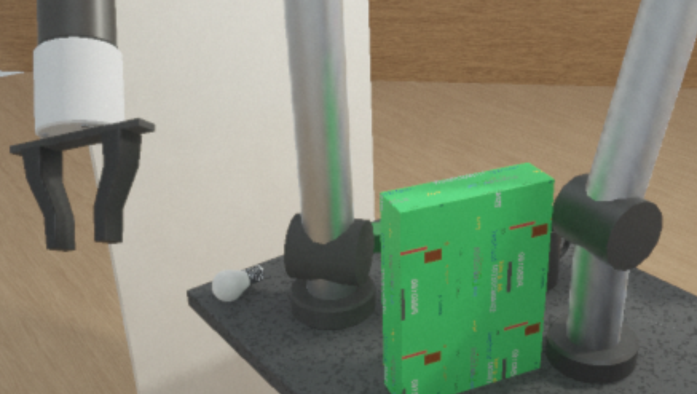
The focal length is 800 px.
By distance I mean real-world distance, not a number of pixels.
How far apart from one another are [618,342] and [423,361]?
0.253 metres

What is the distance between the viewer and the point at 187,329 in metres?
1.588

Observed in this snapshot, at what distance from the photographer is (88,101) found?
54.7 cm

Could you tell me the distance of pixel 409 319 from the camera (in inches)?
34.63

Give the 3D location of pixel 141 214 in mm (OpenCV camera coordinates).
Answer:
(-372, 32, 1445)

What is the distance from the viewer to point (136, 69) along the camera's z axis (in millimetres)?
1351

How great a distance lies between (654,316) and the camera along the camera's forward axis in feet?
3.538

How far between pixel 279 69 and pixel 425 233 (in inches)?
29.90

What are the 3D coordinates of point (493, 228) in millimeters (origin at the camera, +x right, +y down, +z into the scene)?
(160, 35, 873)

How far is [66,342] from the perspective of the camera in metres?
2.428

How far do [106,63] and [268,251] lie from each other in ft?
3.612

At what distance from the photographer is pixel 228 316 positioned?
3.692ft

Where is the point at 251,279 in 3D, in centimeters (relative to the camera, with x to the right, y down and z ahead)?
(-14.2, 12.2, 116.8)

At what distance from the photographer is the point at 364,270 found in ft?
3.564

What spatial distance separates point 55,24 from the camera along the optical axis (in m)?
0.558
